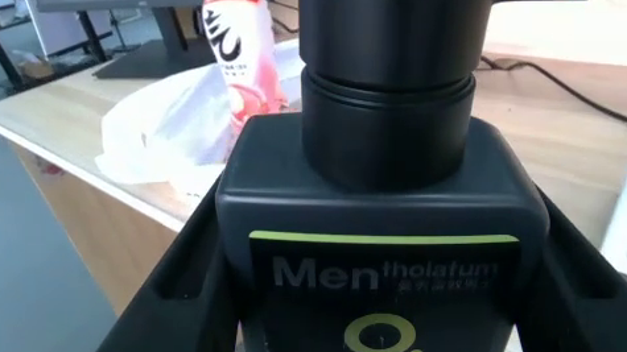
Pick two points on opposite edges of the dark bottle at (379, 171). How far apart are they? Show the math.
Actual size ≈ 6.6 cm
Opposite edges: (236, 145), (541, 201)
Size in pixels = √((541 - 236)² + (201 - 145)²) = 310 px
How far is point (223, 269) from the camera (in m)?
0.09
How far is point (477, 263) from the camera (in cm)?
8.7
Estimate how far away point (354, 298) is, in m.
0.09
